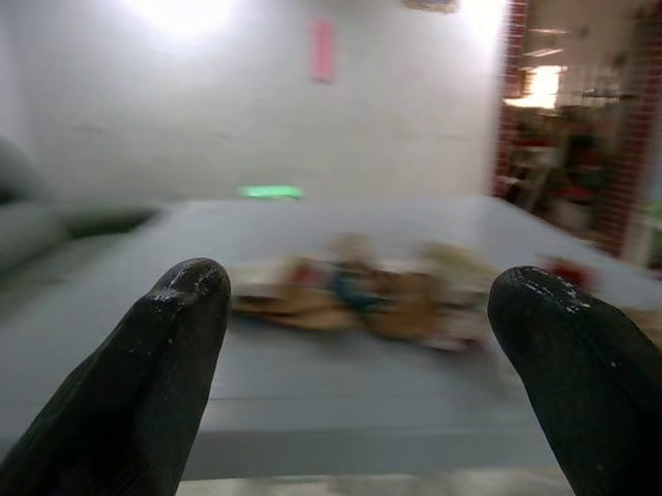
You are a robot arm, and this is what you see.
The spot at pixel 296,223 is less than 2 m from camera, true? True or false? true
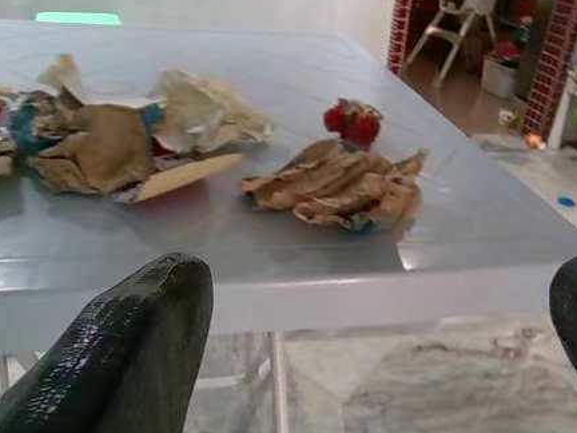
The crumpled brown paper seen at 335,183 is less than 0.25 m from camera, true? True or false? false
